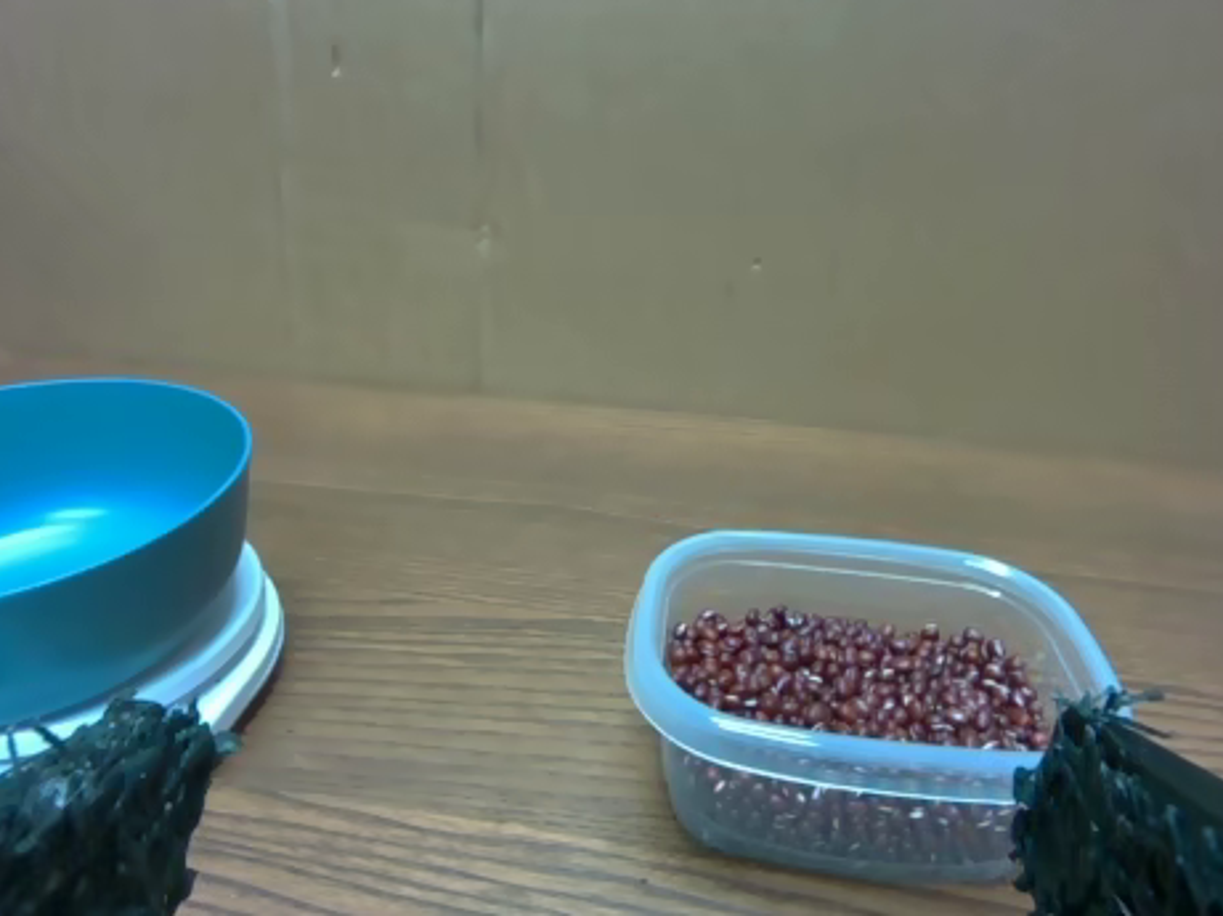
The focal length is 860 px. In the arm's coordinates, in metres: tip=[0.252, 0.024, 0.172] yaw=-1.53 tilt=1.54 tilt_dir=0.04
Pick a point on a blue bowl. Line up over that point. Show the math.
Blue bowl: at (11, 558)
Going straight down, the gripper lands: below the image
Error right in the image ≈ -0.253 m
Error up in the image ≈ 0.228 m
Image right, in the arm's axes = (cos(yaw), sin(yaw)) = (cos(-1.53), sin(-1.53)) = (0.041, -0.999)
Image up, in the arm's axes = (-sin(yaw), cos(yaw)) = (0.999, 0.041)
Move = error right × image right + error up × image up = -0.253 × (0.041, -0.999) + 0.228 × (0.999, 0.041) = (0.217, 0.262) m
New position = tip + move = (0.252, 0.024) + (0.217, 0.262) = (0.469, 0.286) m
Length of the move = √(0.217² + 0.262²) = 0.340 m
Lined up before the move (within 0.02 m)? 0.340 ≥ 0.02, so no
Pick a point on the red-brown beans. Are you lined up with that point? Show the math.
Red-brown beans: at (847, 675)
Going straight down, the gripper lands: below the image
Error right in the image ≈ 0.088 m
Error up in the image ≈ 0.175 m
Image right, in the arm's axes = (cos(yaw), sin(yaw)) = (cos(-1.53), sin(-1.53)) = (0.041, -0.999)
Image up, in the arm's axes = (-sin(yaw), cos(yaw)) = (0.999, 0.041)
Move = error right × image right + error up × image up = 0.088 × (0.041, -0.999) + 0.175 × (0.999, 0.041) = (0.178, -0.081) m
New position = tip + move = (0.252, 0.024) + (0.178, -0.081) = (0.430, -0.057) m
Length of the move = √(0.178² + (-0.081)²) = 0.196 m
Lined up (within 0.02 m)? 0.196 ≥ 0.02, so no
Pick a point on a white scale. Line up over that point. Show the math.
White scale: at (242, 657)
Going straight down, the gripper lands: below the image
Error right in the image ≈ -0.144 m
Error up in the image ≈ 0.194 m
Image right, in the arm's axes = (cos(yaw), sin(yaw)) = (cos(-1.53), sin(-1.53)) = (0.041, -0.999)
Image up, in the arm's axes = (-sin(yaw), cos(yaw)) = (0.999, 0.041)
Move = error right × image right + error up × image up = -0.144 × (0.041, -0.999) + 0.194 × (0.999, 0.041) = (0.188, 0.152) m
New position = tip + move = (0.252, 0.024) + (0.188, 0.152) = (0.440, 0.176) m
Length of the move = √(0.188² + 0.152²) = 0.242 m
Lined up before the move (within 0.02 m)? 0.242 ≥ 0.02, so no
